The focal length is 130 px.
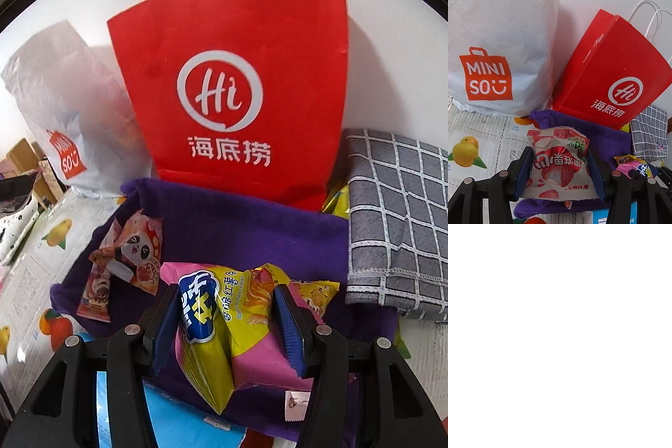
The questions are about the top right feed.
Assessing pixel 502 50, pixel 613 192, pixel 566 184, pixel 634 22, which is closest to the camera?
pixel 613 192

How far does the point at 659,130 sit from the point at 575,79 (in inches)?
19.60

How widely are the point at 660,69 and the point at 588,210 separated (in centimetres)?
31.2

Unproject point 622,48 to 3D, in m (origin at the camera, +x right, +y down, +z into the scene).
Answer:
(0.101, -0.105, 0.168)

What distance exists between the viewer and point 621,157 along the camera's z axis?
12.04 inches

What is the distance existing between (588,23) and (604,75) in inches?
5.23

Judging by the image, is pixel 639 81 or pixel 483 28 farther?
pixel 639 81

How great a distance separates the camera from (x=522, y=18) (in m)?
0.099

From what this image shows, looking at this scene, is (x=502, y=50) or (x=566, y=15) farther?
(x=566, y=15)

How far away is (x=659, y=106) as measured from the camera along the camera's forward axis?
0.451 metres

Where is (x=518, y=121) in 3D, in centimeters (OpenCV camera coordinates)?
(-9.5, 2.2, 27.2)

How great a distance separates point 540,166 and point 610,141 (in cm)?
30.4

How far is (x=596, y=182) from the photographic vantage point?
0.242ft

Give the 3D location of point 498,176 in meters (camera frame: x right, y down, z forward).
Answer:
(-0.039, 0.041, 0.065)

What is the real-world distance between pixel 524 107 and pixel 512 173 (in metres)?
0.174

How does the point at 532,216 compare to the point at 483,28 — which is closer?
the point at 483,28

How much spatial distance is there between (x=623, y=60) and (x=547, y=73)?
136mm

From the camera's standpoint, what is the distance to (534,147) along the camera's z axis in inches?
4.13

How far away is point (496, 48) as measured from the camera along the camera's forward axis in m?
0.126

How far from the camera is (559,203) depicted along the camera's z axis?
0.565 feet

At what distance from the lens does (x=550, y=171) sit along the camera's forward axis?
0.089 meters

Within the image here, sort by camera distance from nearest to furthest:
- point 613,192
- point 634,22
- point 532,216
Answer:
1. point 613,192
2. point 532,216
3. point 634,22

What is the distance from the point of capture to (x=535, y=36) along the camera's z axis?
0.124m
